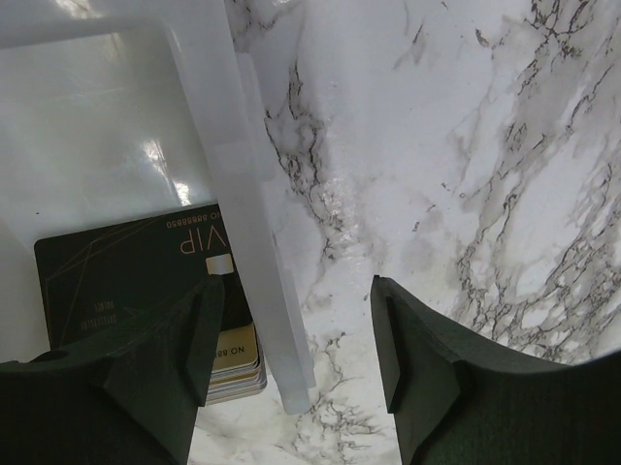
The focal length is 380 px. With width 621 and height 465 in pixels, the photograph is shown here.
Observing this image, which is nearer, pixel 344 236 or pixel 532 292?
pixel 344 236

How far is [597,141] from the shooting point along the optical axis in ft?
0.63

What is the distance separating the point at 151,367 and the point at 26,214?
11.9cm

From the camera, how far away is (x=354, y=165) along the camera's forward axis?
6.89 inches

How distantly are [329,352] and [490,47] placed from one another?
194 mm

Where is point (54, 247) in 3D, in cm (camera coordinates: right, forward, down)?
(-11.1, 16.1, 0.4)

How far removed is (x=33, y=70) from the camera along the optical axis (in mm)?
130

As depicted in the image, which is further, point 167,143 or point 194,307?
point 167,143

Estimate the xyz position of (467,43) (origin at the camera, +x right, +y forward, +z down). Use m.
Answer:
(0.062, 0.152, -0.078)

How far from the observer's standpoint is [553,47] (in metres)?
0.16

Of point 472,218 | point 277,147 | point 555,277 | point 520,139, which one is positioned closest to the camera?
point 277,147

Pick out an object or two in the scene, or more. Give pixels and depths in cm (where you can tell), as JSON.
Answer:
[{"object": "credit cards", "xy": [127, 276], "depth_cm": 16.2}, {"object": "clear-white tray", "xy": [98, 127]}]

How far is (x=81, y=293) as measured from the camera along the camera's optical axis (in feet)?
0.53

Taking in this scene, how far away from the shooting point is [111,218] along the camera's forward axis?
16.8cm

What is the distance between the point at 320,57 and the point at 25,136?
116 millimetres

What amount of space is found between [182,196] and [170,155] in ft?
0.06

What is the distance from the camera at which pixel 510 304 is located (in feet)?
0.86

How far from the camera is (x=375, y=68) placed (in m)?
0.15
